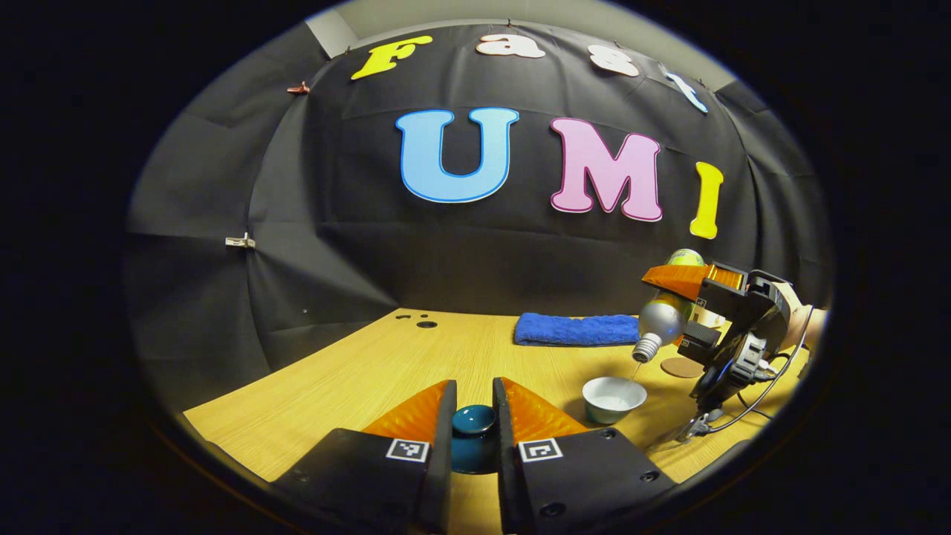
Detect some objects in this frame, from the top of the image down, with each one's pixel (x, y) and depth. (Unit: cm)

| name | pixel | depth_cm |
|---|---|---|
| pink letter M | [585, 154] | 52.4 |
| blue letter U | [423, 172] | 57.3 |
| blue towel | [531, 328] | 53.3 |
| teal cup | [608, 400] | 22.7 |
| teal cup | [472, 420] | 9.9 |

